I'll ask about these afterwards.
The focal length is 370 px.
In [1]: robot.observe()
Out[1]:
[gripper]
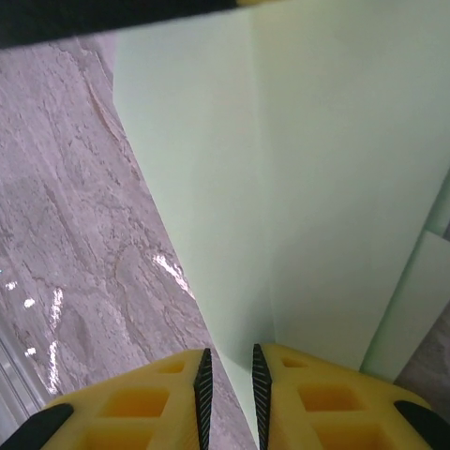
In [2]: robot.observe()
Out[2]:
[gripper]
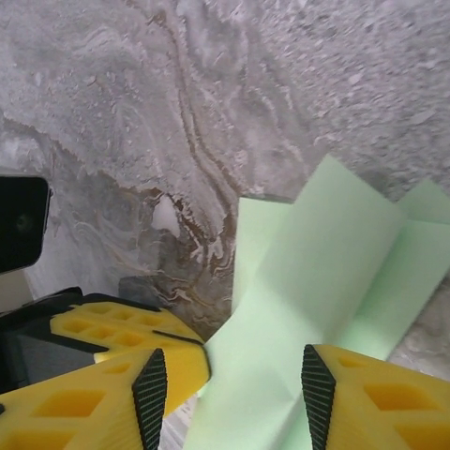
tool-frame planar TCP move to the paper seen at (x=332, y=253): 29 millimeters right; 19 millimeters up
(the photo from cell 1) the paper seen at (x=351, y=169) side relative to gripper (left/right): right
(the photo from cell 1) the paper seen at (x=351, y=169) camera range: 70 millimeters
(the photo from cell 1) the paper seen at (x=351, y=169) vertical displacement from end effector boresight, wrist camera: 52 millimeters up
